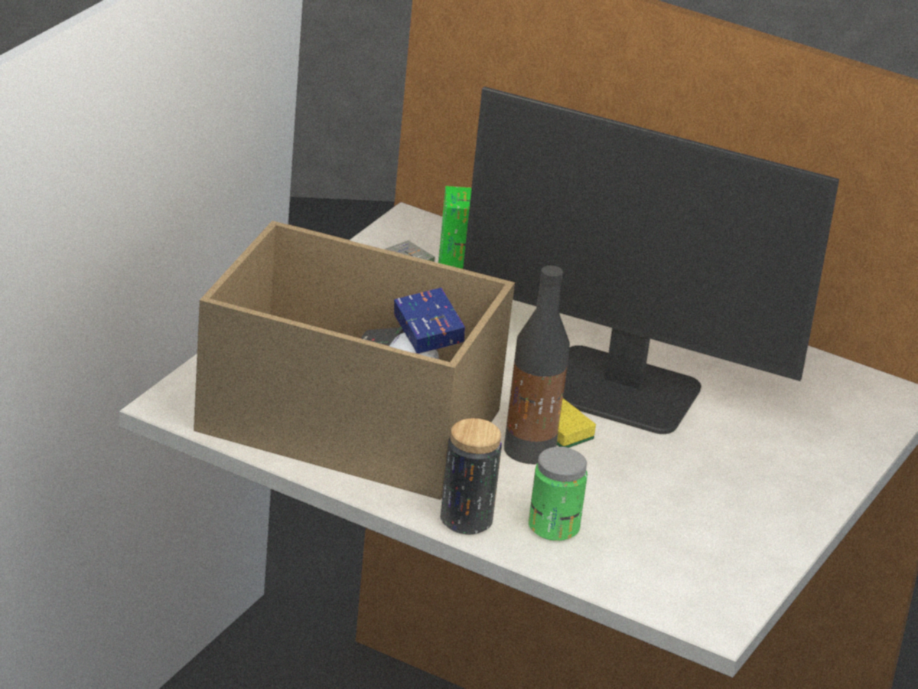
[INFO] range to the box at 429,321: 12 ft
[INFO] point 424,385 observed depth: 12 ft
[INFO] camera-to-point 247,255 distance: 12 ft
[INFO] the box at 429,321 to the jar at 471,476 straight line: 1 ft
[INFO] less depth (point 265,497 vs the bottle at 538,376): The bottle at 538,376
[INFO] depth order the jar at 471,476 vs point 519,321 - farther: Point 519,321
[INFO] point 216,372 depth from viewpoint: 12 ft
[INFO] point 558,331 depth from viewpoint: 12 ft
